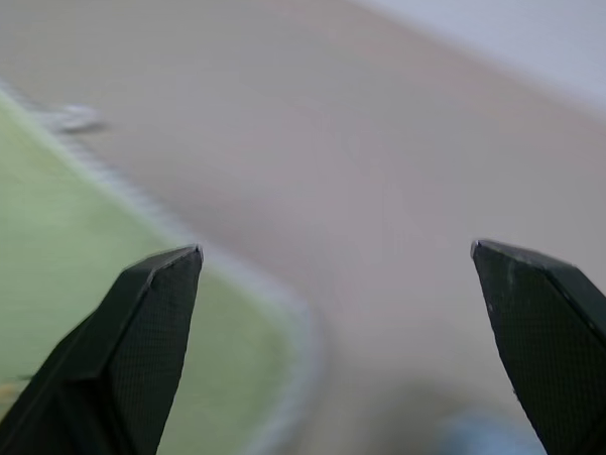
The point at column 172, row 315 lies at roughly 3 inches from the camera.
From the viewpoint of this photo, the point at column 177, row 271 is 3 inches away.
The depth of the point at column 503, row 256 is 3 inches.
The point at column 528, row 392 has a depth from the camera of 3 inches.
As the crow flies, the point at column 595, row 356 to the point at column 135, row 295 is 3 inches.
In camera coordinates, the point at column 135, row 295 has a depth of 3 inches.
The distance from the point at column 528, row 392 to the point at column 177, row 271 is 3 inches.
